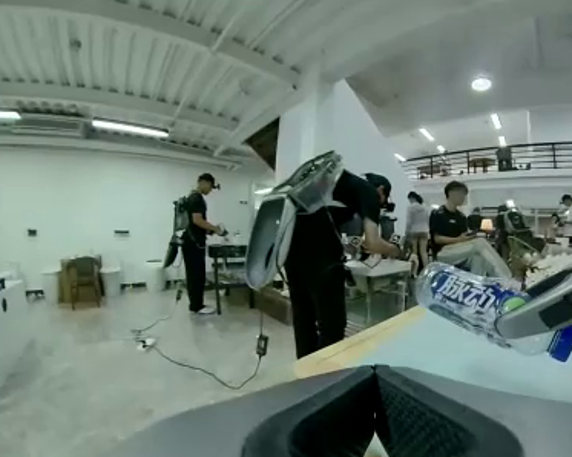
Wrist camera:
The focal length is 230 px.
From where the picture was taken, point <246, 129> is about 3.71 m away.
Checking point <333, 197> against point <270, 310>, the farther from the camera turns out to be point <270, 310>.
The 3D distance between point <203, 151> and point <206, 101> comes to 1.64 m.
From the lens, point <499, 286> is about 0.19 m away.
